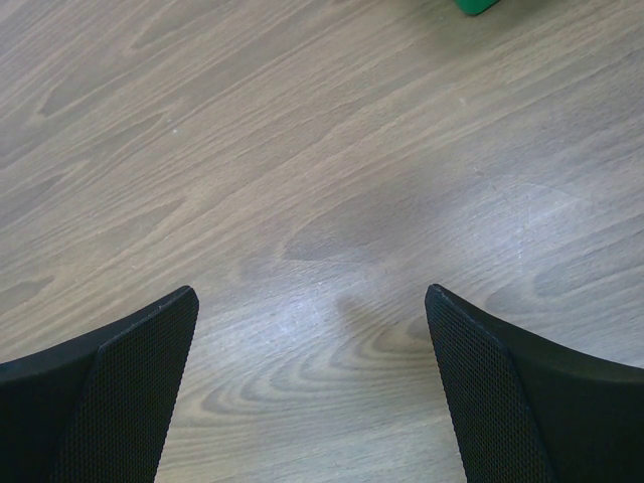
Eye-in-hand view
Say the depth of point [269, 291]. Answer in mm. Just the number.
241
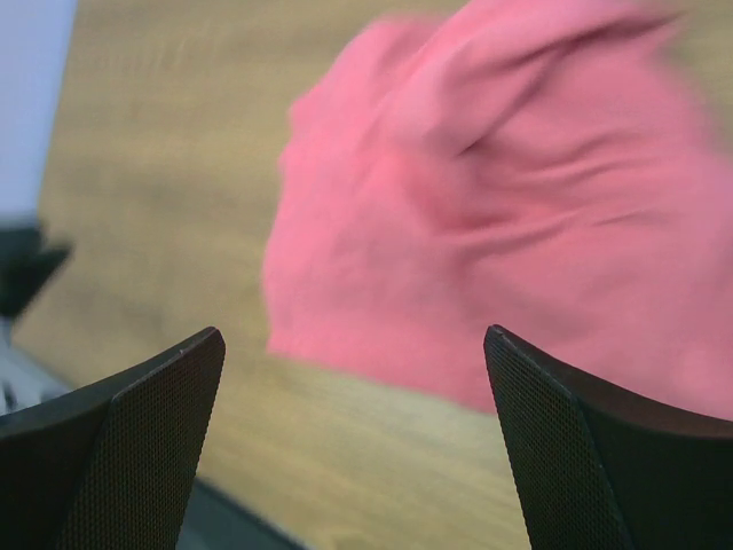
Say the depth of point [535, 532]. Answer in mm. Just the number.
105
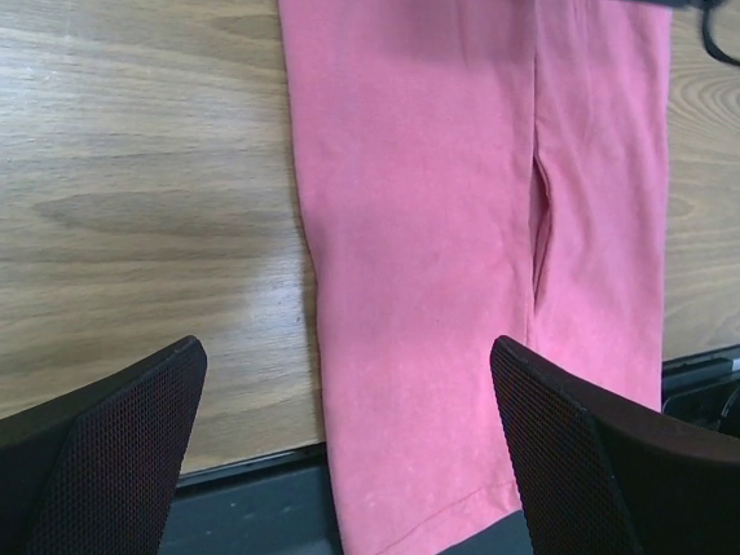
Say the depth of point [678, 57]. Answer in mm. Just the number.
322
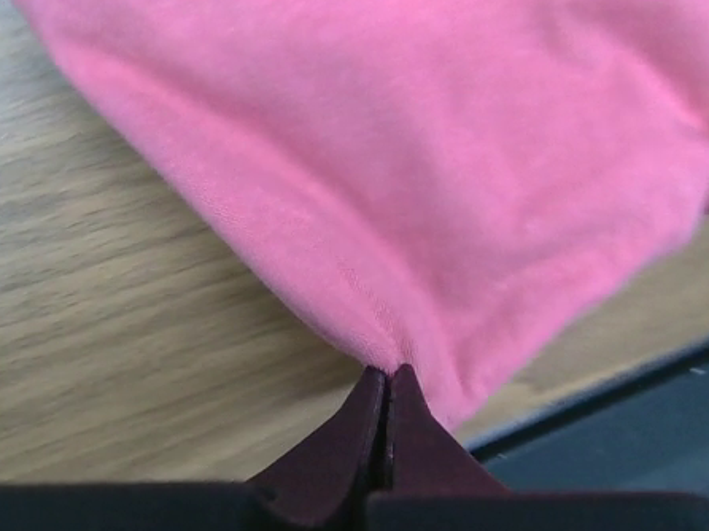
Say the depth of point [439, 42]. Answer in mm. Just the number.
151
